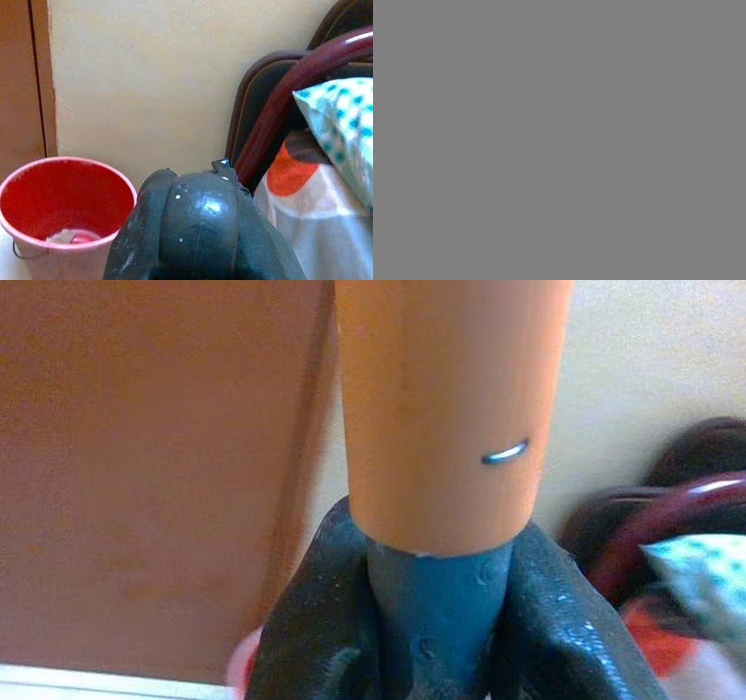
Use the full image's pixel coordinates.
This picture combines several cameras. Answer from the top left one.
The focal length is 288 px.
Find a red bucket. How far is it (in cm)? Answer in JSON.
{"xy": [67, 216], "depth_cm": 79.7}
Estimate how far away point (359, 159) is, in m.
0.37
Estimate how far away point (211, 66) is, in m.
0.60
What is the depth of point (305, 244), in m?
0.41
